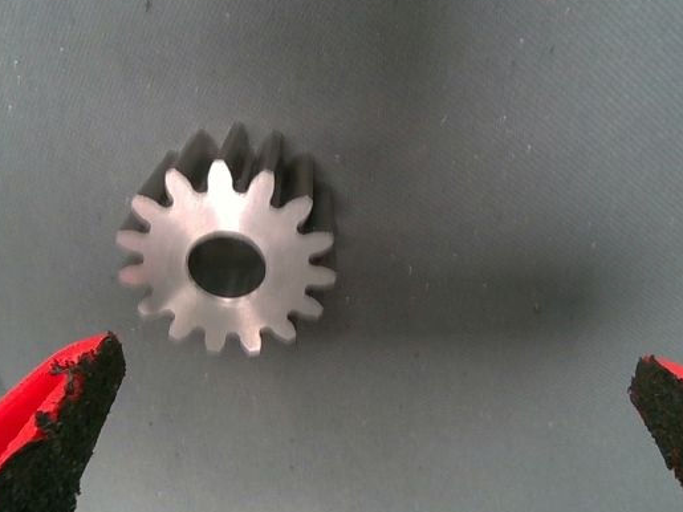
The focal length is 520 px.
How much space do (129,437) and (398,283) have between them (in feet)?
0.308

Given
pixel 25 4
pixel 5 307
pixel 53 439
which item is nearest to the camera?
pixel 53 439

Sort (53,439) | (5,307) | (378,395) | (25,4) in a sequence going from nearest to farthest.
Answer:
1. (53,439)
2. (25,4)
3. (5,307)
4. (378,395)

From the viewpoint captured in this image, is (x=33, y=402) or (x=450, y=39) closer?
(x=33, y=402)

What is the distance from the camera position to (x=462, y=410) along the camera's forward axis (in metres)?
0.156

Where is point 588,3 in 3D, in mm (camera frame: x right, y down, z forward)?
(50, -51, 103)

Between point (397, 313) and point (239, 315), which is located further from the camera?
point (397, 313)

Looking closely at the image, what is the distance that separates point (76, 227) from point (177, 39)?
51 millimetres

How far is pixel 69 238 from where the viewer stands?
4.77 inches

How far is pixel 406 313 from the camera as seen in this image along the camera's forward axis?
13.8cm

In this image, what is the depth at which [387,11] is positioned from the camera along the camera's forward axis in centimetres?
10.1

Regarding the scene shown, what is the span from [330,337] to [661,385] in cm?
7.7

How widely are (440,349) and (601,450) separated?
0.070m

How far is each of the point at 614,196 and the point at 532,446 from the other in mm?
84

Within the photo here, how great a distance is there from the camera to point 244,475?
16.5 centimetres

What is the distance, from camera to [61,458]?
0.071m

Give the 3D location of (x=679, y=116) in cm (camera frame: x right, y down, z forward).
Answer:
(7.6, -3.1, 11.5)

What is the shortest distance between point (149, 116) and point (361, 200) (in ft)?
0.166

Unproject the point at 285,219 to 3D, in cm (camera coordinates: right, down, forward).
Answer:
(-1.0, -0.7, 9.4)

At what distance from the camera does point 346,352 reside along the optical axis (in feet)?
0.469

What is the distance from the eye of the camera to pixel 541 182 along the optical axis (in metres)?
0.121

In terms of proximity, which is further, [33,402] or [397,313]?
[397,313]

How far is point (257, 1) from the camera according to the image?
9.9 cm
